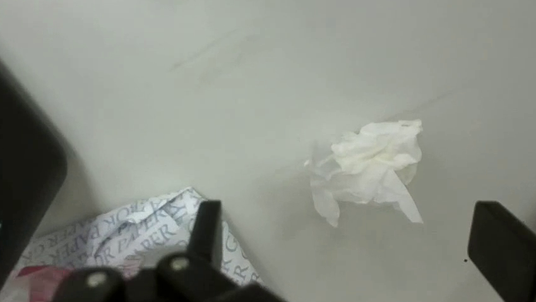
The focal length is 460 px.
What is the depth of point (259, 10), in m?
0.28
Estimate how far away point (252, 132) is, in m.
0.33
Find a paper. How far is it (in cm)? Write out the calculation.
Pixel: (363, 168)
Edges: (310, 176), (415, 171)
Size in the image = √((415 - 310)² + (176 - 171)²) = 105 px
Physical size ≈ 7.1 cm
Depth = focal length · physical size / size in the image = 460 · 7.1 / 105 = 31.1 cm
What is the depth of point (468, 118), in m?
0.32
